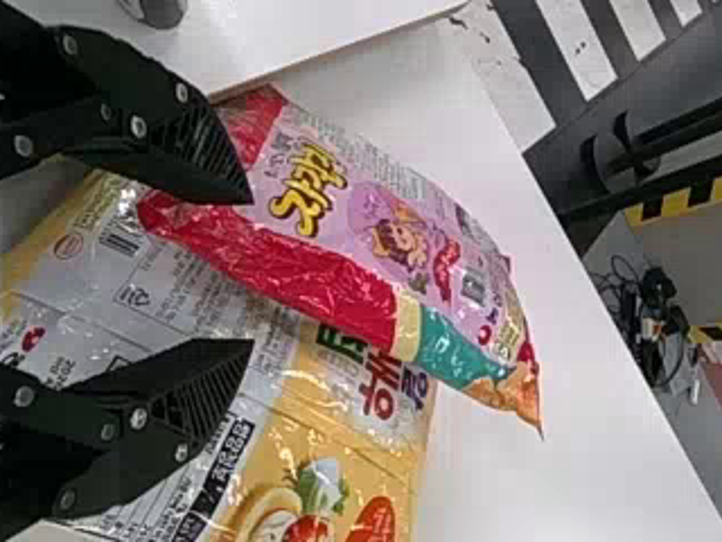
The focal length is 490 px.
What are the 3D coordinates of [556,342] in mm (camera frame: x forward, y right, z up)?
(446, 184, -67)

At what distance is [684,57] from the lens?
2.885 m

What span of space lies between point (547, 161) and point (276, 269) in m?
1.742

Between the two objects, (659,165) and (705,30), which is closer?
(659,165)

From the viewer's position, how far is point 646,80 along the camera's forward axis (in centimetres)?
247.1

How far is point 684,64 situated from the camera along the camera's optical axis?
2860 millimetres

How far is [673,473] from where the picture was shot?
0.511 metres

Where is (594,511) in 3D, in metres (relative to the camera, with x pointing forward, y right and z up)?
(0.429, 0.214, -0.221)

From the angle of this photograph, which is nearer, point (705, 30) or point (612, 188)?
point (612, 188)

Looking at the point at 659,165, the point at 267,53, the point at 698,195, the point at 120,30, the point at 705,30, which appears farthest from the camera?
the point at 705,30

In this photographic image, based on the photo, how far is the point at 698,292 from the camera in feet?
6.422

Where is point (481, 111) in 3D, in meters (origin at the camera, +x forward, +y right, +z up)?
(0.451, 0.114, 0.150)

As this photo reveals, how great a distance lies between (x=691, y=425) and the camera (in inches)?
75.62

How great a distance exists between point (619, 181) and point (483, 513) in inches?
78.14

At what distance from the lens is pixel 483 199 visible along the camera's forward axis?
43.2cm

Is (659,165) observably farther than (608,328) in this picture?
Yes

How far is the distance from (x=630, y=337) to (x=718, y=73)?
8.757 feet

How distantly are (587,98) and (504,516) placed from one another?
212.4 centimetres

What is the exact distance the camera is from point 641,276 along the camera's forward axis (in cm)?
198.8

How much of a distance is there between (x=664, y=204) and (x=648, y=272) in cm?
30.3

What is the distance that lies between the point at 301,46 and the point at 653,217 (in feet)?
6.837

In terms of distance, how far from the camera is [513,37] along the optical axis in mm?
1819

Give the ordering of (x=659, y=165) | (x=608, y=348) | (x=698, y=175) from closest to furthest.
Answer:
(x=608, y=348)
(x=698, y=175)
(x=659, y=165)
